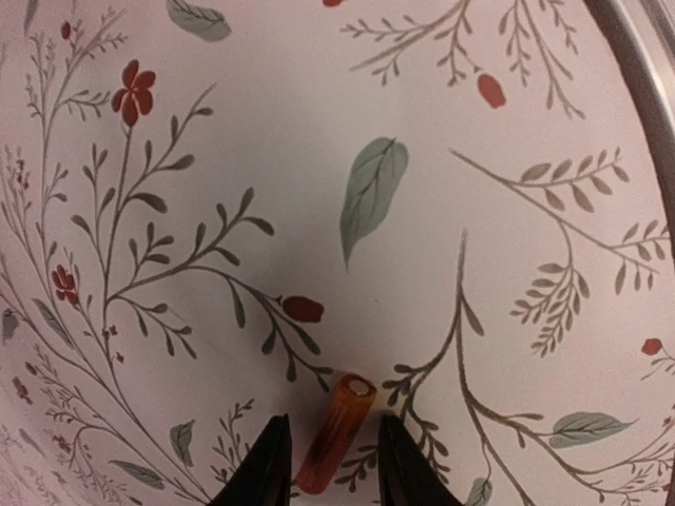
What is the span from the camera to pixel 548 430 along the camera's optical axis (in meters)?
0.086

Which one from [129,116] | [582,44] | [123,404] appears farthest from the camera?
[123,404]

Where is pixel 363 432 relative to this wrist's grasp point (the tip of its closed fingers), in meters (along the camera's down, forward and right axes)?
(0.001, 0.003, 0.008)

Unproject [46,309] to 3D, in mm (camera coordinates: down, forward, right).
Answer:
(25, 111, -115)

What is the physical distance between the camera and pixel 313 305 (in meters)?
0.089

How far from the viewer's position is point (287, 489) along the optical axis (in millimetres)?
89

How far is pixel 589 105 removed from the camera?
6.7 cm

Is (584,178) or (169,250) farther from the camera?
(169,250)

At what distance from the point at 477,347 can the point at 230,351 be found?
2.65 inches

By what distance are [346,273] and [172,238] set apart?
4.9 cm

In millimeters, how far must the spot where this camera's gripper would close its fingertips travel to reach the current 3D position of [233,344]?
39

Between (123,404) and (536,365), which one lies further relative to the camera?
(123,404)

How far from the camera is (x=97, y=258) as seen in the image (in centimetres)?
10.0

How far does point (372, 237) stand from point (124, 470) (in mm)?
154

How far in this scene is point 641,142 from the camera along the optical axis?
0.217 ft

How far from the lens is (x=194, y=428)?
10.7 cm

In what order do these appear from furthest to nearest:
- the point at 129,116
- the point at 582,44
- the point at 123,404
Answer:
the point at 123,404, the point at 129,116, the point at 582,44

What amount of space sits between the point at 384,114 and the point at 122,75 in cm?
7.7

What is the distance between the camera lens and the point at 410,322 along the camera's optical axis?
8.6cm

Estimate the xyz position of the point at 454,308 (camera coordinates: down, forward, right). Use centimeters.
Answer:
(1.5, 8.4, 2.9)

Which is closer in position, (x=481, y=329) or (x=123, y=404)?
(x=481, y=329)

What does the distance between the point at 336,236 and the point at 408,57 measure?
0.045 metres

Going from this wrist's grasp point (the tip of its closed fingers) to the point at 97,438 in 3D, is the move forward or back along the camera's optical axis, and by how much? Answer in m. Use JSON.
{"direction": "forward", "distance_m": 0.030}

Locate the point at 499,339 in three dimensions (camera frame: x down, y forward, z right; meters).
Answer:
(0.024, 0.083, 0.042)

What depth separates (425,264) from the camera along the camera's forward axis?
3.25 inches

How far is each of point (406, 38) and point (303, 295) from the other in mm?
67

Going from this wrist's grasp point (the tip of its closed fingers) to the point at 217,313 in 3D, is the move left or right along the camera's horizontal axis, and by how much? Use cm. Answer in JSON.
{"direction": "left", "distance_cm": 3.3}
